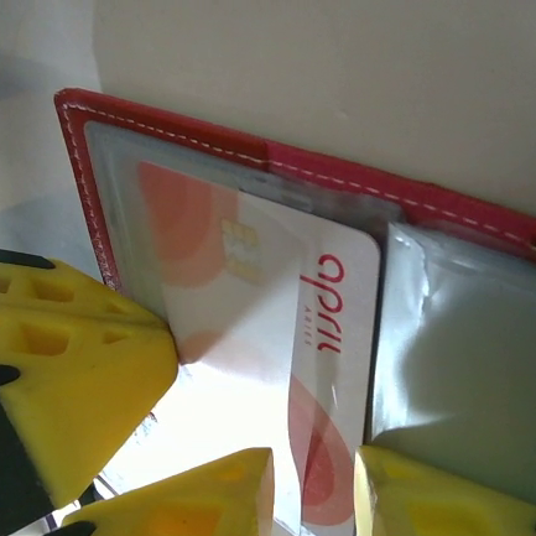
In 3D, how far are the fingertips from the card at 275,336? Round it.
About 3 cm from the card at 275,336.
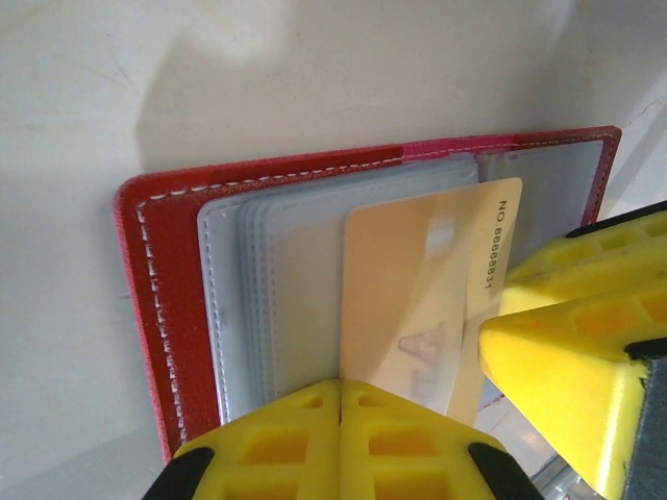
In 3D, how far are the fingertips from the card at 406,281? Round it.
About 3 cm from the card at 406,281.
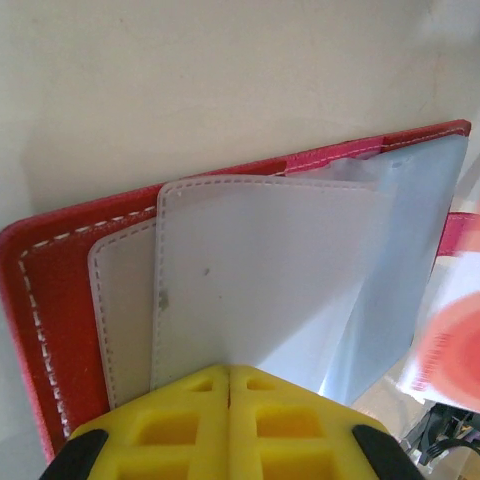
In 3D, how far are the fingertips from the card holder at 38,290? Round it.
About 5 cm from the card holder at 38,290.
